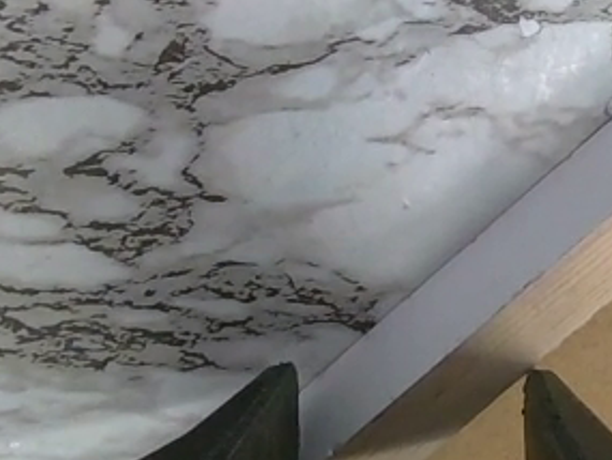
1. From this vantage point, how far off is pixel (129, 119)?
132 millimetres
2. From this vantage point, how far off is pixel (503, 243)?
146 millimetres
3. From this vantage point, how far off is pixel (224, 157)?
137 millimetres
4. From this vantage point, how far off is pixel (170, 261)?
144 millimetres
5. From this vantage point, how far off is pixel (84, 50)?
127 millimetres
